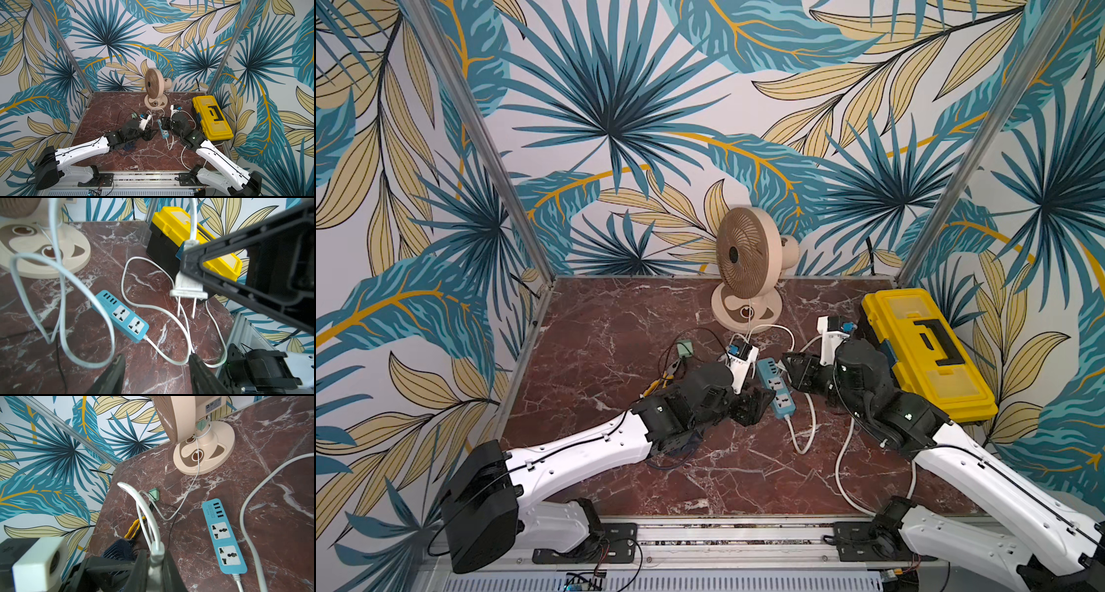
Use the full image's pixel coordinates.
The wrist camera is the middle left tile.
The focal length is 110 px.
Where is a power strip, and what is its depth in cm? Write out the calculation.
Pixel: (119, 315)
Edge pixels: (95, 296), (144, 335)
Span in the image = sqrt((144 - 95)^2 + (335 - 296)^2) = 63 px
Real span ≈ 15.8 cm
Distance from the camera = focal length * real span / span in the image = 110 * 15.8 / 63 = 27.6 cm
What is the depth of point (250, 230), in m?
0.066
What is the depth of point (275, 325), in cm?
49.5
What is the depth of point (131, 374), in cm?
25.7
